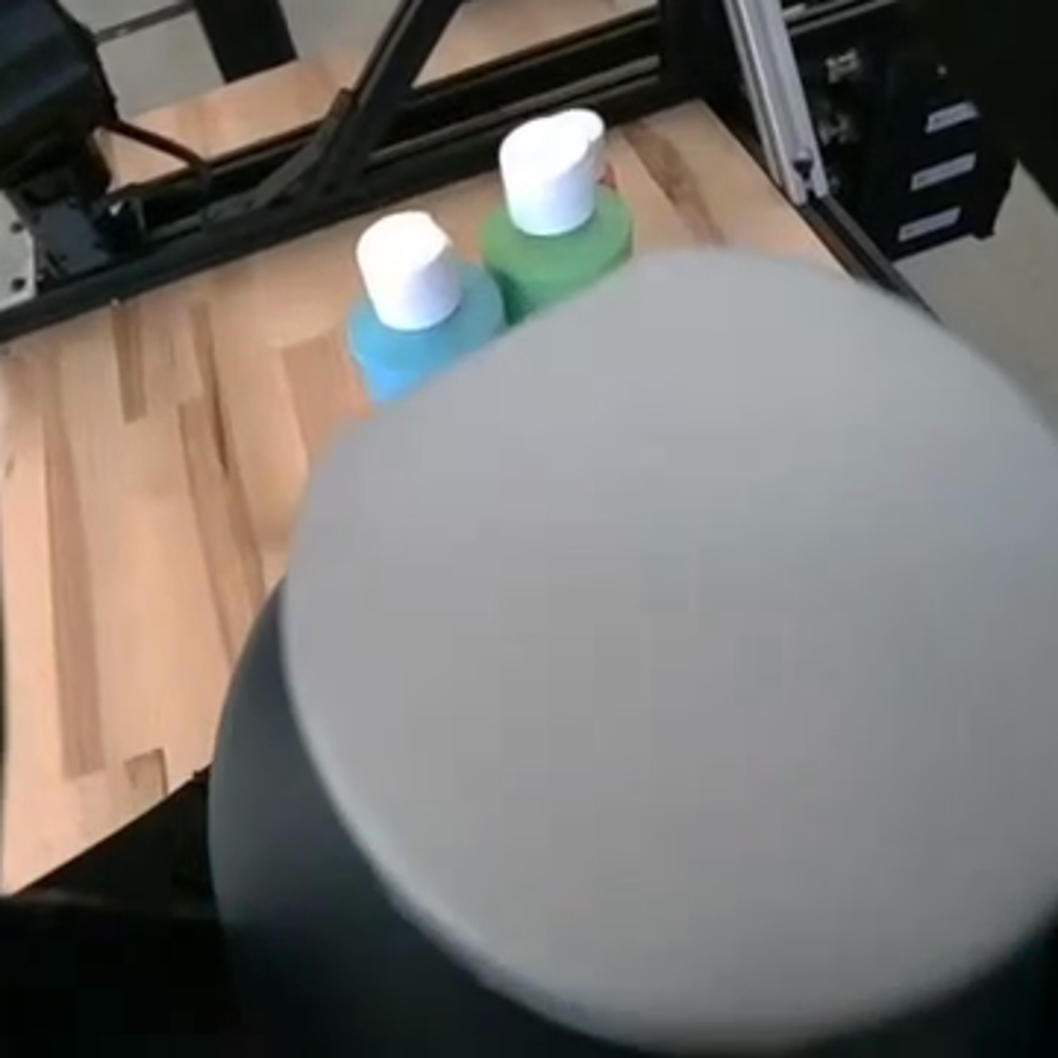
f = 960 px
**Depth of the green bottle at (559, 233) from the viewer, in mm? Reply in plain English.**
By my estimate, the green bottle at (559, 233) is 312 mm from the camera.

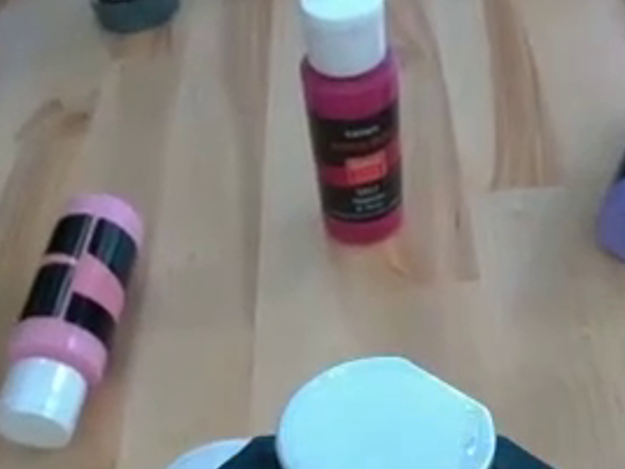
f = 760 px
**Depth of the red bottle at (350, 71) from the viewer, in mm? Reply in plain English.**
By my estimate, the red bottle at (350, 71) is 249 mm from the camera.

